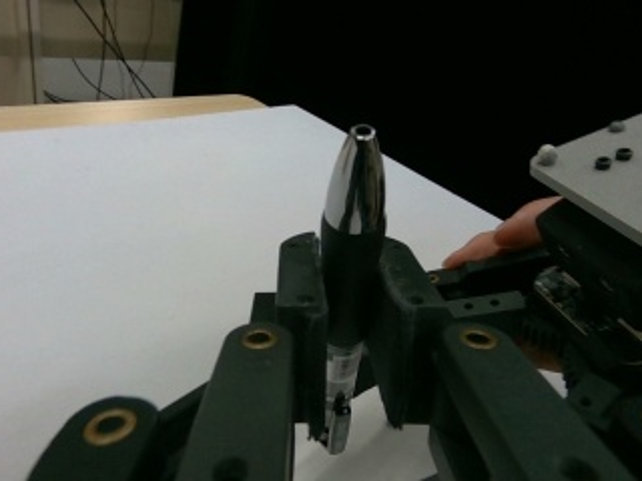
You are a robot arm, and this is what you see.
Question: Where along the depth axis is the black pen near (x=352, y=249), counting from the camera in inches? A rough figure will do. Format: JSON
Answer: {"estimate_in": 3}

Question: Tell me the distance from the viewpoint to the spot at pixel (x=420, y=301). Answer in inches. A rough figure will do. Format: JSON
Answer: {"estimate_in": 3}

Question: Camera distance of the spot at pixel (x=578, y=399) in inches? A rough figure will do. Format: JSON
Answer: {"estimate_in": 5}

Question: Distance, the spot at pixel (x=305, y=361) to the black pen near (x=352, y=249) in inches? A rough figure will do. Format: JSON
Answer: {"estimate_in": 1}

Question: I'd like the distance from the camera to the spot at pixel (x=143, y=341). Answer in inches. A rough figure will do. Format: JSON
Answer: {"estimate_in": 9}

